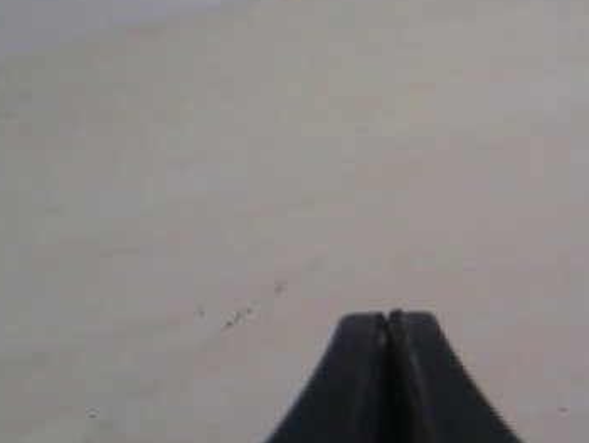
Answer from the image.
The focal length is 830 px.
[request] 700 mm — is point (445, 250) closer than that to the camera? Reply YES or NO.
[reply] YES
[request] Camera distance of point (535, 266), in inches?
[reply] It's 14.3 in away.
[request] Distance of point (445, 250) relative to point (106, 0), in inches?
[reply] About 15.0 in apart.
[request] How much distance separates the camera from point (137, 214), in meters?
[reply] About 0.464 m.
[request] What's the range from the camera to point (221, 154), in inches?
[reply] About 19.4 in from the camera.
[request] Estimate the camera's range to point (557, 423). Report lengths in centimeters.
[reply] 30.3 cm from the camera.
